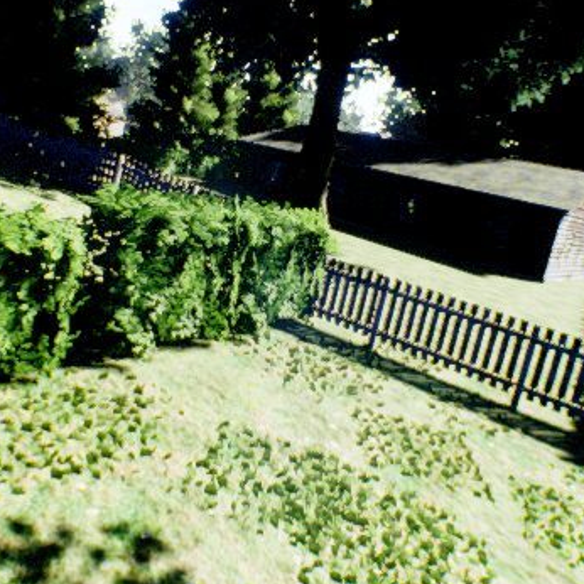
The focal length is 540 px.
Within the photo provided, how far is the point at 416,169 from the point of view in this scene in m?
29.6

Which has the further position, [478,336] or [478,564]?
[478,336]

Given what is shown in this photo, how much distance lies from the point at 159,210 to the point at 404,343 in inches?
212

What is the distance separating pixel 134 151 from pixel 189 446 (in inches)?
1246

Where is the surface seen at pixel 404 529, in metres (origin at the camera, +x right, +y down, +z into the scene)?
(1.01, 2.12, 5.35)

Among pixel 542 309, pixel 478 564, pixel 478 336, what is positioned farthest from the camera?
pixel 542 309

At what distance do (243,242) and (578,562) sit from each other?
213 inches

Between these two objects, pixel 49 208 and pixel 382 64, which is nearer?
pixel 49 208

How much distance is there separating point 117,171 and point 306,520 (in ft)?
34.4

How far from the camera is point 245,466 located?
564cm

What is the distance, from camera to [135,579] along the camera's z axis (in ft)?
13.2

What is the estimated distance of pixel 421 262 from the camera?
23.6 metres

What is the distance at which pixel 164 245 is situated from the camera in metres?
6.93

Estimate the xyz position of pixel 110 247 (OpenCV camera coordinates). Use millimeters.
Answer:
(-2262, -581, 6586)

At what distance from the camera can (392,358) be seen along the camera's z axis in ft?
33.1

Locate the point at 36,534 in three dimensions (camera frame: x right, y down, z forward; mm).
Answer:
(-1886, 1744, 4144)

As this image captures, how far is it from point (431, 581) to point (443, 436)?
2850 millimetres

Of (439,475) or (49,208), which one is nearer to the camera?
(439,475)

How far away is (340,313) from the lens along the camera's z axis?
10595 millimetres

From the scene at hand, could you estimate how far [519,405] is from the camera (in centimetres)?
933

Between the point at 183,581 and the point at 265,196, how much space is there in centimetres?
3353

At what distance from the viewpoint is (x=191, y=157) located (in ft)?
128

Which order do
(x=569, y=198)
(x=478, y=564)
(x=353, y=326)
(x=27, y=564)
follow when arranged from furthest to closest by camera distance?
1. (x=569, y=198)
2. (x=353, y=326)
3. (x=478, y=564)
4. (x=27, y=564)
